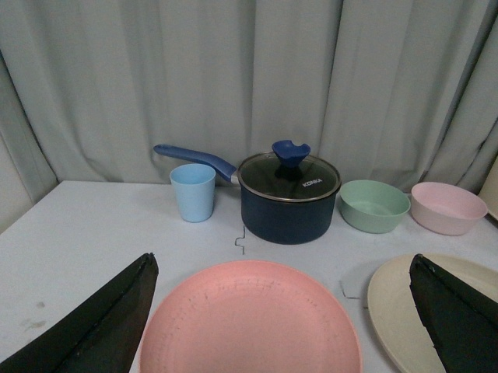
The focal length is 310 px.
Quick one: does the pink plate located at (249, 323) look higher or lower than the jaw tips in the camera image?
lower
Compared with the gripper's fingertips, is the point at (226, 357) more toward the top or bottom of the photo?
bottom
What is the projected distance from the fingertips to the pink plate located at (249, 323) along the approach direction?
17 cm
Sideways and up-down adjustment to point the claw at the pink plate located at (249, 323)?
1 cm left and 26 cm down
